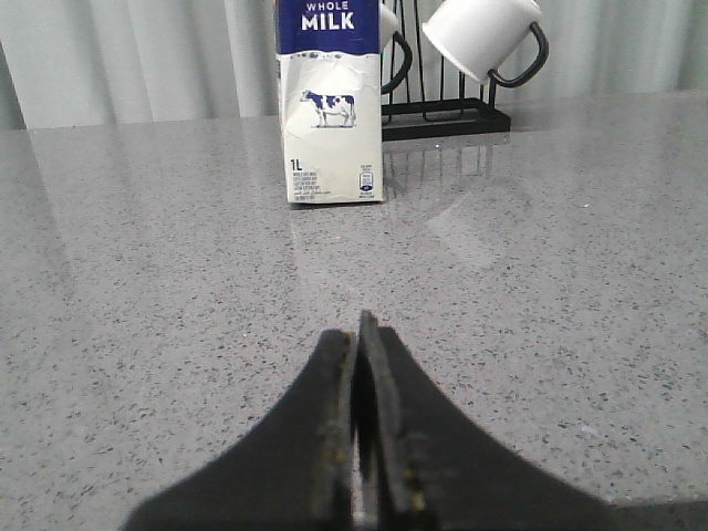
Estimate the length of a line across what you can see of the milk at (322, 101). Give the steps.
True size ≈ 7.2 cm
Edge pixels: (279, 102), (380, 100)
Size in pixels = √((380 - 279)² + (102 - 100)²) = 101 px
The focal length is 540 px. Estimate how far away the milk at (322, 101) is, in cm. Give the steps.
Distance = focal length × true size / size in pixels = 540 × 7.2 / 101 = 38.5 cm
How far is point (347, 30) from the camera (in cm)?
36.9
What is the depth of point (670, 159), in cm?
47.8
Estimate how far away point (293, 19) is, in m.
0.37
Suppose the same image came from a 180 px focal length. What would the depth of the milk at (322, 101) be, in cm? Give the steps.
Distance = focal length × true size / size in pixels = 180 × 7.2 / 101 = 12.8 cm
